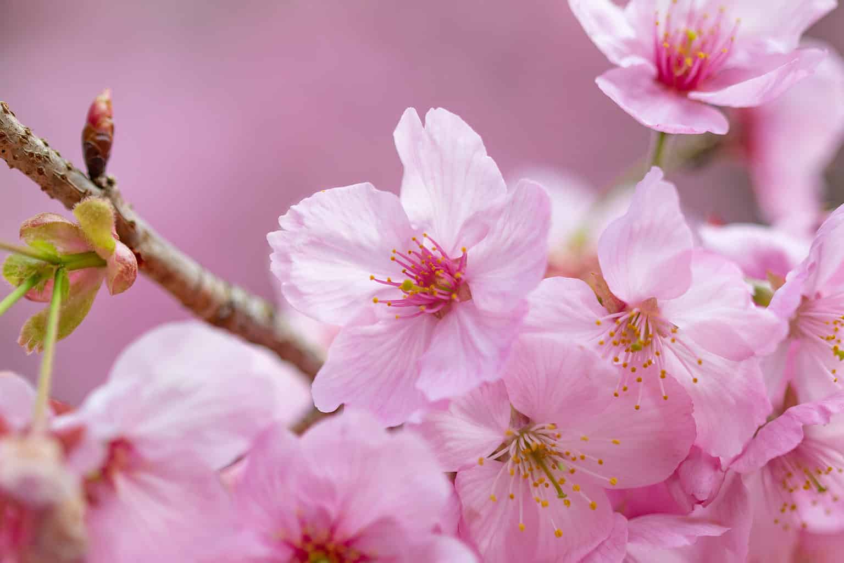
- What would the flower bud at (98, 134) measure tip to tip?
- Approx. 0.4 in.
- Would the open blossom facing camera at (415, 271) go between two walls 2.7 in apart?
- Yes.
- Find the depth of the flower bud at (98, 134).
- Approx. 4.8 in.
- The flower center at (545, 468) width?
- Approx. 0.6 in.
